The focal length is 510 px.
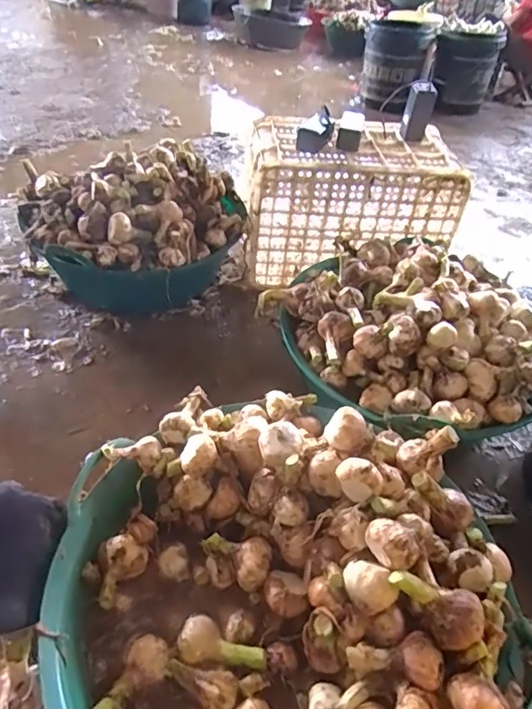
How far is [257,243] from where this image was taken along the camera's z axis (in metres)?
1.253

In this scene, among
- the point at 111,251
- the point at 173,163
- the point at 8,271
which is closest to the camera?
the point at 111,251

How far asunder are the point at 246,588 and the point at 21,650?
282 millimetres

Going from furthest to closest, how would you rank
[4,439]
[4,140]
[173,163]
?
[4,140] > [173,163] > [4,439]

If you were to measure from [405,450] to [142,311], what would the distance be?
75.6 centimetres

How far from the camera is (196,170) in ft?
3.949

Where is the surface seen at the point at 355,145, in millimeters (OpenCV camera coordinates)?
(209, -488, 1197)

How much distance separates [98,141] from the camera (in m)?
2.118

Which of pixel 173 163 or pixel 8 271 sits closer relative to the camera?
pixel 173 163

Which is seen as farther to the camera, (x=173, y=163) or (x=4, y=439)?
(x=173, y=163)

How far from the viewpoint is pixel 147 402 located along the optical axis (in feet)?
3.400

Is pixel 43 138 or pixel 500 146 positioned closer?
pixel 43 138

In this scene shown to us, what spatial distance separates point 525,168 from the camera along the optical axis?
2299 millimetres

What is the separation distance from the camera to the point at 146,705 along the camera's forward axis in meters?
0.548

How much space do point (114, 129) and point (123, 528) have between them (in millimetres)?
2169

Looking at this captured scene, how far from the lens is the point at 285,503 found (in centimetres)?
63.5

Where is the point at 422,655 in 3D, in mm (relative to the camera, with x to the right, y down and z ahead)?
(159, 307, 523)

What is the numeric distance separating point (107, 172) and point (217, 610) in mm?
951

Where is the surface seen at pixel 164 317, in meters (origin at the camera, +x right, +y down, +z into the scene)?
(-0.245, -0.090, 1.237)

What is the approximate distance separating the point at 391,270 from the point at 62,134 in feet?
5.641

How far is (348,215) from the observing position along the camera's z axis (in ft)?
3.988

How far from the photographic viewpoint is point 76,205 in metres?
1.128

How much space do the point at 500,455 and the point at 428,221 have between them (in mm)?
574
